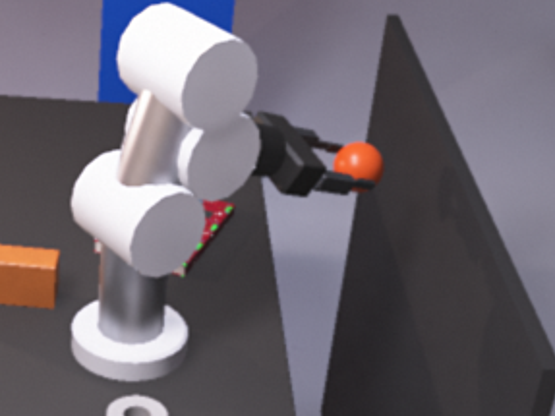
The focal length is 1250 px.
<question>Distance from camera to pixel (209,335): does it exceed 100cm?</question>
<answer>Yes</answer>
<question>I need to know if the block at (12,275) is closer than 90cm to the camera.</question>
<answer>No</answer>
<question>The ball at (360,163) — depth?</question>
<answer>165cm</answer>
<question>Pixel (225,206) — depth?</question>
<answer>185cm</answer>
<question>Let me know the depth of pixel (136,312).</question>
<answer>146cm</answer>
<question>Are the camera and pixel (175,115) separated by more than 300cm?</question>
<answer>No</answer>
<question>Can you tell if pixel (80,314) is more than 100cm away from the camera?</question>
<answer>Yes</answer>
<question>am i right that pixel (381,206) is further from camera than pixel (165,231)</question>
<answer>Yes</answer>
